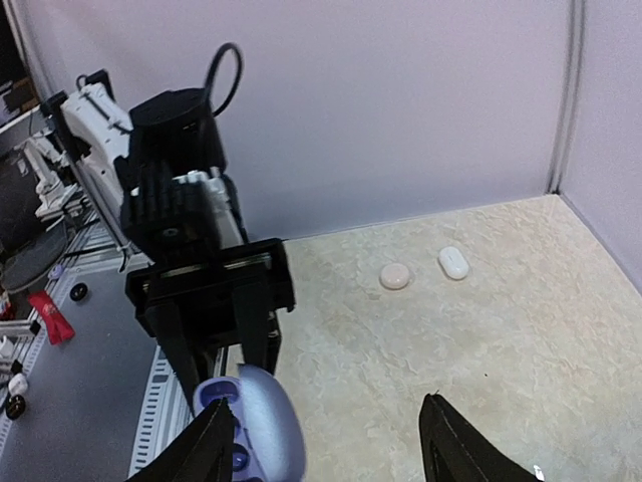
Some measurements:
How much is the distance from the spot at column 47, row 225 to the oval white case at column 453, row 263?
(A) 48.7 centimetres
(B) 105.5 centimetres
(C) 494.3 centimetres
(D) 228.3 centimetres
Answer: D
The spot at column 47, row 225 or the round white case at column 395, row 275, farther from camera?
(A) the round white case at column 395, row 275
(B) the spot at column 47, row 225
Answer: B
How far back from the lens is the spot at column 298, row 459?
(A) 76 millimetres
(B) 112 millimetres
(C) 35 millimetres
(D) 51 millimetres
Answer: B
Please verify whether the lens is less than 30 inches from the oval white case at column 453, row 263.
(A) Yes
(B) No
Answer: A
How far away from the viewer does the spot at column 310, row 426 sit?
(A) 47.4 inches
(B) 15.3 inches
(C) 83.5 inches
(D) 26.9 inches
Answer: B
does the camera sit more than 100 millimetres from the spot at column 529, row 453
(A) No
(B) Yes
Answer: B
